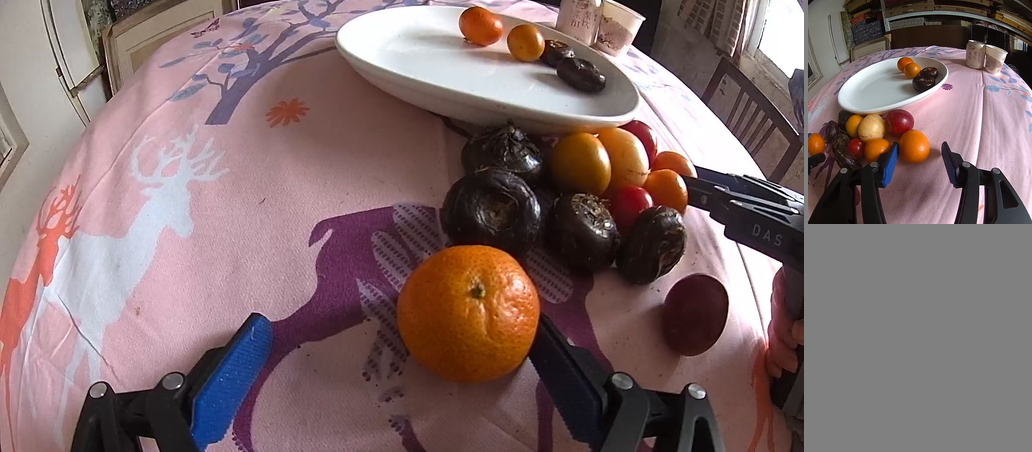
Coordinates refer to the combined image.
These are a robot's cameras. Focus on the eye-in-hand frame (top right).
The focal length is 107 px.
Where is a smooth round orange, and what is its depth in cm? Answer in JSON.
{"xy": [914, 146], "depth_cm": 10.7}
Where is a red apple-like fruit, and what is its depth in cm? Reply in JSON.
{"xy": [899, 123], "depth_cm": 12.8}
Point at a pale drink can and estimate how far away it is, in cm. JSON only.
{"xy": [974, 54], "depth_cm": 24.7}
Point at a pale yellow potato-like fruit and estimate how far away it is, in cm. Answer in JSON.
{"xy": [872, 128], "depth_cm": 12.2}
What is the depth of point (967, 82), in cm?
22.6
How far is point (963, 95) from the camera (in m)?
0.194
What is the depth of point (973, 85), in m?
0.215
